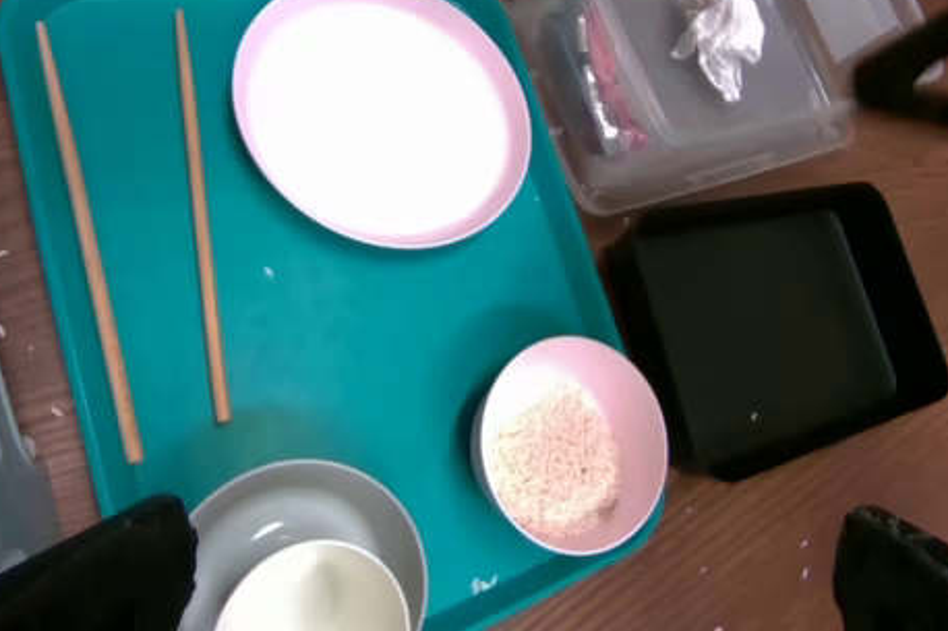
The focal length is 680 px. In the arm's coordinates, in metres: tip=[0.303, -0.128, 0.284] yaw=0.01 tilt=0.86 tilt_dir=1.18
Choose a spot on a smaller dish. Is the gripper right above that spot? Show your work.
Smaller dish: pixel (568, 367)
Spot straight below the gripper: (282, 514)
Offset right in the picture ≈ 0.158 m
Offset up in the picture ≈ 0.088 m
Picture right, in the arm's axes = (cos(yaw), sin(yaw)) = (cos(0.01), sin(0.01)) = (1.000, 0.010)
Picture up, in the arm's axes = (-sin(yaw), cos(yaw)) = (-0.010, 1.000)
Move = offset right × picture right + offset up × picture up = 0.158 × (1.000, 0.010) + 0.088 × (-0.010, 1.000) = (0.157, 0.090) m
New position = tip + move = (0.303, -0.128) + (0.157, 0.090) = (0.460, -0.038) m
Distance to move = √(0.157² + 0.090²) = 0.181 m
Lined up (within 0.02 m)? 0.181 ≥ 0.02, so no
